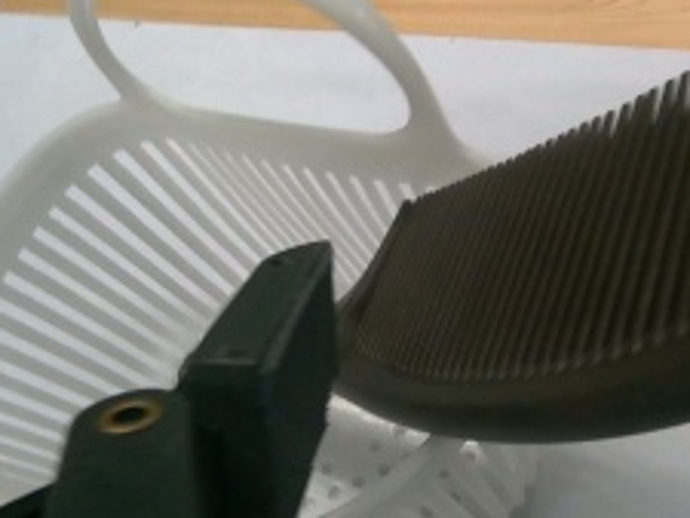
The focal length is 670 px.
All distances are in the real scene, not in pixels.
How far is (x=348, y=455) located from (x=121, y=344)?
0.076 metres

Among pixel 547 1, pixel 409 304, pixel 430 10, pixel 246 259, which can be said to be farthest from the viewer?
pixel 430 10

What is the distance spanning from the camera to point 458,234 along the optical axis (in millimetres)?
96

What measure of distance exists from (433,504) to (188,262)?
126 mm

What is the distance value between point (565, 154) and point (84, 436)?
64 mm

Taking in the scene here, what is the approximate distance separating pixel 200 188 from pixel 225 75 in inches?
6.24

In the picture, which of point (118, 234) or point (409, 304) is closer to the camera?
point (409, 304)

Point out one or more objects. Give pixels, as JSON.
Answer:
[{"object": "dark comb", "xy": [657, 292]}]

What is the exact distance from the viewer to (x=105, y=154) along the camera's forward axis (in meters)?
0.191

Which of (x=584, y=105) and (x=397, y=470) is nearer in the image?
(x=397, y=470)

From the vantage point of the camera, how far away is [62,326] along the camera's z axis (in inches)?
7.72

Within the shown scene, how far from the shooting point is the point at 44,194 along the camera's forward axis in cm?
18.9

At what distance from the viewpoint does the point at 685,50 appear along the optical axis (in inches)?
9.31

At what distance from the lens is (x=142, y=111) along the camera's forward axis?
0.177 metres

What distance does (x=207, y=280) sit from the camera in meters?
0.232

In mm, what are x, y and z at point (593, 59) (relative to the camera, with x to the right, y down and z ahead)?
(98, -79, 251)

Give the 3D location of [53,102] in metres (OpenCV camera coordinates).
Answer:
(-0.153, -0.084, 0.383)

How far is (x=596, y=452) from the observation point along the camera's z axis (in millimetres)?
177
